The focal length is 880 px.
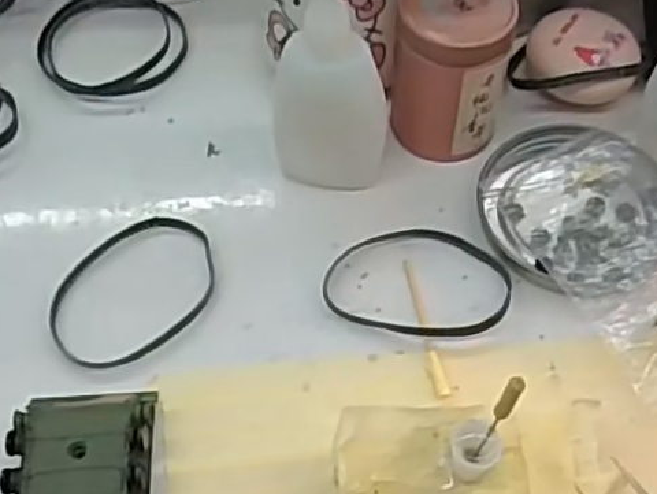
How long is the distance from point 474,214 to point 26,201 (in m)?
0.178

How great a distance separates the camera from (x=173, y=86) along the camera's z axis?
39.3cm

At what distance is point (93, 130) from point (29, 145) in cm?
2.6

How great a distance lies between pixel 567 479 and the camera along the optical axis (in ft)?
0.829

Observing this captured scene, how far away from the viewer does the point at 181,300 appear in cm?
33.0

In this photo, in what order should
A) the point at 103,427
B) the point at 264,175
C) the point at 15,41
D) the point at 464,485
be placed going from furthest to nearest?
the point at 15,41 > the point at 264,175 > the point at 103,427 > the point at 464,485

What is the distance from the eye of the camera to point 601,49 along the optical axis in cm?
37.2

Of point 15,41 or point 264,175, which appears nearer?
point 264,175

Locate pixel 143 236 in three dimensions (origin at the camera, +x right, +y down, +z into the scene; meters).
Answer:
(-0.071, -0.004, 0.347)

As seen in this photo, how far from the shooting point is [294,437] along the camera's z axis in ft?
0.978

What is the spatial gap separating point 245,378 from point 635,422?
138mm

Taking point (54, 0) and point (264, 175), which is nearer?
point (264, 175)

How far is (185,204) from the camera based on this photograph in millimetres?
356

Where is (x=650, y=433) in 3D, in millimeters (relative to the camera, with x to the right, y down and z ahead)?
(111, 64, 293)

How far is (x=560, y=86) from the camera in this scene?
1.233ft

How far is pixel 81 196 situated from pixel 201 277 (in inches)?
2.57

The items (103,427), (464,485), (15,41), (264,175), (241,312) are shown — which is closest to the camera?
(464,485)

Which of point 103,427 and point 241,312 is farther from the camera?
point 241,312

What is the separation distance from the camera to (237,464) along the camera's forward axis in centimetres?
29.3

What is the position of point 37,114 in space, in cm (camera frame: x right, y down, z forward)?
(-12.2, -5.5, 38.4)

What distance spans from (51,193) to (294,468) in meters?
0.155

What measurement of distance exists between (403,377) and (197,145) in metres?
0.137

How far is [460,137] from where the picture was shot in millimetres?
356
